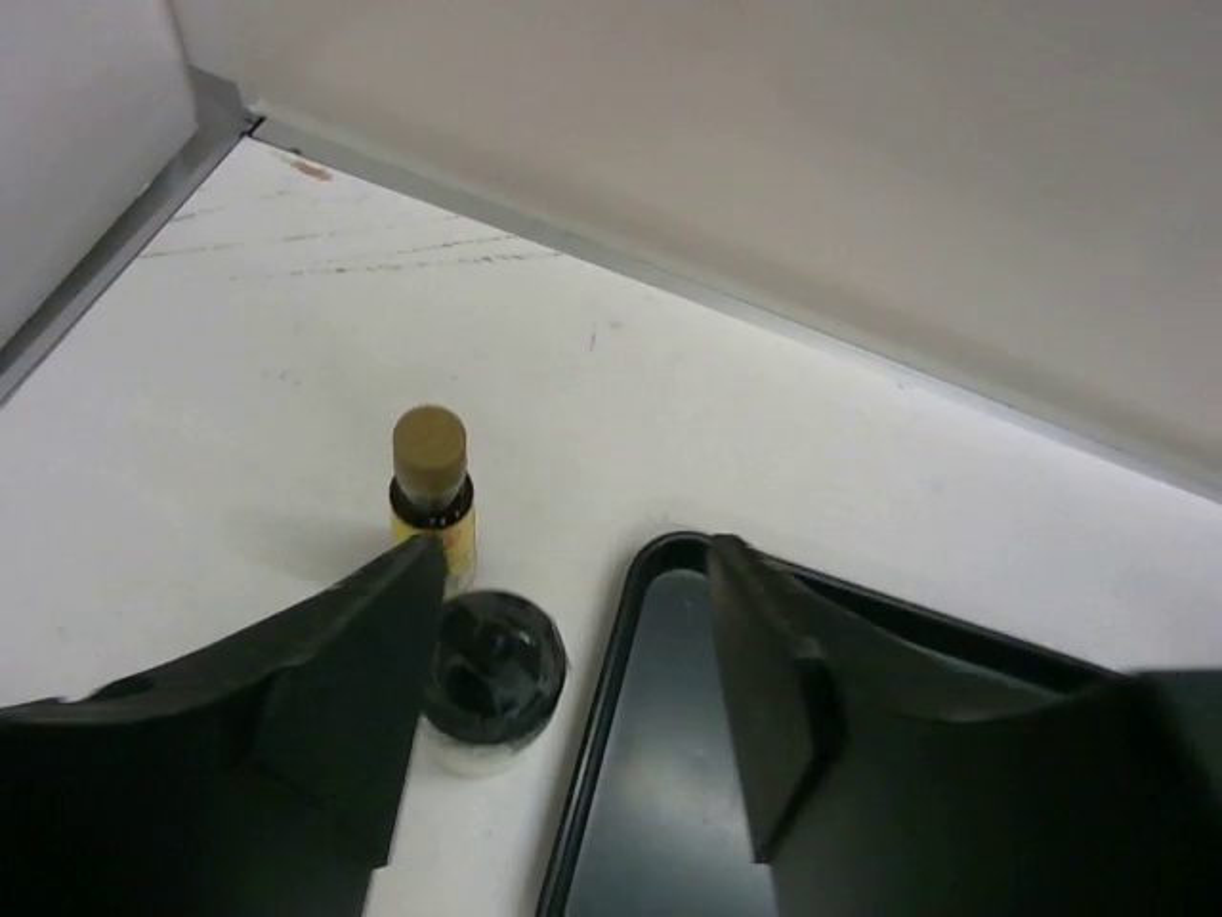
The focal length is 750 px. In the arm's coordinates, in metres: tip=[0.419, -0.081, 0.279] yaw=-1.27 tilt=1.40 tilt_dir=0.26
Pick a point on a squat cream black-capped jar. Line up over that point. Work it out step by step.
Squat cream black-capped jar: pixel (491, 673)
Spot straight below the gripper: (495, 711)
Offset right in the image ≈ -0.002 m
Offset up in the image ≈ 0.013 m
Image right, in the arm's axes = (cos(yaw), sin(yaw)) = (cos(-1.27), sin(-1.27)) = (0.296, -0.955)
Image up, in the arm's axes = (-sin(yaw), cos(yaw)) = (0.955, 0.296)
Move = offset right · image right + offset up · image up = -0.002 · (0.296, -0.955) + 0.013 · (0.955, 0.296) = (0.012, 0.006) m
Goal = tip + move = (0.419, -0.081) + (0.012, 0.006) = (0.431, -0.075) m
Length of the move = √(0.012² + 0.006²) = 0.013 m
Lined up before moving (within 0.02 m)? 0.013 < 0.02, so yes
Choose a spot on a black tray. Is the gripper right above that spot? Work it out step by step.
Black tray: pixel (640, 631)
Spot straight below the gripper: (495, 711)
Offset right in the image ≈ 0.088 m
Offset up in the image ≈ 0.068 m
Image right, in the arm's axes = (cos(yaw), sin(yaw)) = (cos(-1.27), sin(-1.27)) = (0.296, -0.955)
Image up, in the arm's axes = (-sin(yaw), cos(yaw)) = (0.955, 0.296)
Move = offset right · image right + offset up · image up = 0.088 · (0.296, -0.955) + 0.068 · (0.955, 0.296) = (0.091, -0.064) m
Goal = tip + move = (0.419, -0.081) + (0.091, -0.064) = (0.510, -0.145) m
Length of the move = √(0.091² + (-0.064)²) = 0.111 m
Lined up (within 0.02 m)? 0.111 ≥ 0.02, so no
